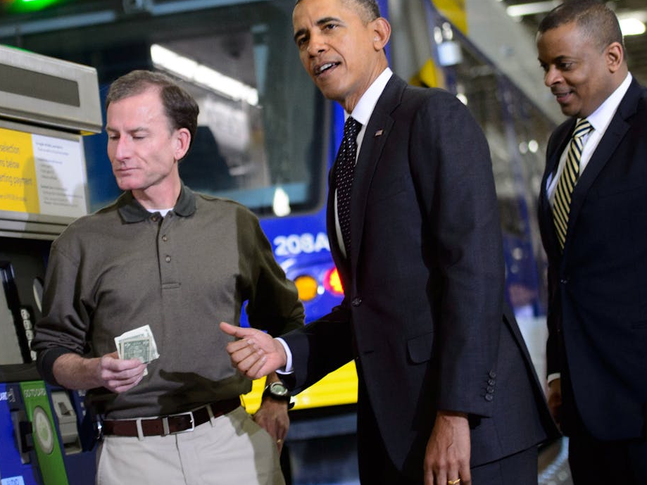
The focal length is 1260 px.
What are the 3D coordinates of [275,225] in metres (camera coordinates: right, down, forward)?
(-0.22, -0.08, 5.86)

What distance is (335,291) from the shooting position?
5782 mm

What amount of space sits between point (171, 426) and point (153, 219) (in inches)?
20.8

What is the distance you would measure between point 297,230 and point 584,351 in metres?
2.75

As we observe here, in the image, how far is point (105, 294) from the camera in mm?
3098

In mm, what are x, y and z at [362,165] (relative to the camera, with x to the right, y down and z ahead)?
(85, -170, 2768)

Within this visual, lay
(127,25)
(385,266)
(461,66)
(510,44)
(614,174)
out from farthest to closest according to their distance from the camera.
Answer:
(510,44) → (461,66) → (127,25) → (614,174) → (385,266)

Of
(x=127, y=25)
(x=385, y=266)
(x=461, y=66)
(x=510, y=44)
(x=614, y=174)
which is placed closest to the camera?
(x=385, y=266)

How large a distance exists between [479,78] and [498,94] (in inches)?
31.1

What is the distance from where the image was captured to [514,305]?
26.5ft

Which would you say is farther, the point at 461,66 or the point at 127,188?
the point at 461,66

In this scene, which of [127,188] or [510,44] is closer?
[127,188]

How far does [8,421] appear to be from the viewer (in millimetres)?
3497

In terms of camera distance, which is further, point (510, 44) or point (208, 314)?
point (510, 44)

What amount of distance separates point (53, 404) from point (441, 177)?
1657mm

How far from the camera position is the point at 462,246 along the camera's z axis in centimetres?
258

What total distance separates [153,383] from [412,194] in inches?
32.3

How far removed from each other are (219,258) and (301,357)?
382 millimetres

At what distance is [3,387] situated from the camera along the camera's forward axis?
351 cm

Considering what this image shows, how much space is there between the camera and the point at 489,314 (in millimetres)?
2573

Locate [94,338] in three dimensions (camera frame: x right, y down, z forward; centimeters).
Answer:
(-57, 24, 314)

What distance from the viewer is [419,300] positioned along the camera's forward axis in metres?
2.67

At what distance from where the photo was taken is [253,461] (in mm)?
3131
